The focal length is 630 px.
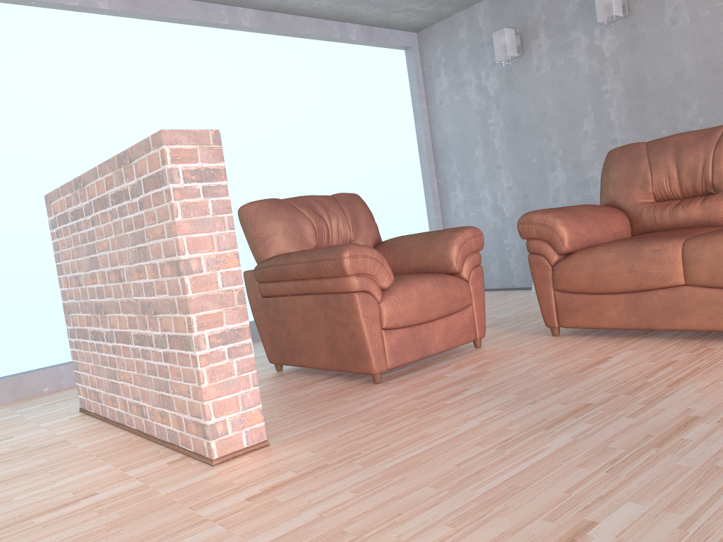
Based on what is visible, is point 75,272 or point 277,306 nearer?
point 75,272

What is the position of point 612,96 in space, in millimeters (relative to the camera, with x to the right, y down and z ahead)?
(1826, -1271, 4556)

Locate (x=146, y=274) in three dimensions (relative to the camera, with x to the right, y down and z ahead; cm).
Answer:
(-74, 1, 216)

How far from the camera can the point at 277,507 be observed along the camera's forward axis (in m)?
1.58

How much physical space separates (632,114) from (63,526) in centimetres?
430

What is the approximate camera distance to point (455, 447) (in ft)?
6.00

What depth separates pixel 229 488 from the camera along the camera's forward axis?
1.76 meters

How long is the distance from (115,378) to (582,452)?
6.05 ft

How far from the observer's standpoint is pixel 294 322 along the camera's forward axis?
3.04 meters

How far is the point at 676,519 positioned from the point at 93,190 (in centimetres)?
222

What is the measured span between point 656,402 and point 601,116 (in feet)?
10.5

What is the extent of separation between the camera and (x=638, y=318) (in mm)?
2836

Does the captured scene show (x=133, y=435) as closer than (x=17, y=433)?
Yes

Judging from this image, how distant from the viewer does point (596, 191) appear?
15.6 ft

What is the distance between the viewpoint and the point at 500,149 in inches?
211

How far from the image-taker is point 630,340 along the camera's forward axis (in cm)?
288

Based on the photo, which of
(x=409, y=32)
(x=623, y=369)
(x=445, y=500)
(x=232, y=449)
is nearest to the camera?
(x=445, y=500)

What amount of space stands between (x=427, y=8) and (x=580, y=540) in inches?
192

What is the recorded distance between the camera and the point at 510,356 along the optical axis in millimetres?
2898

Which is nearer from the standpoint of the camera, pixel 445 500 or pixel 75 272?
pixel 445 500

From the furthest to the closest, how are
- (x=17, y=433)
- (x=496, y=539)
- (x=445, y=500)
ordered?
(x=17, y=433), (x=445, y=500), (x=496, y=539)

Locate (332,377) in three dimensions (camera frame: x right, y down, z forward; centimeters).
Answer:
(-14, 51, 299)

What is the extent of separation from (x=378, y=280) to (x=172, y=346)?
3.23ft
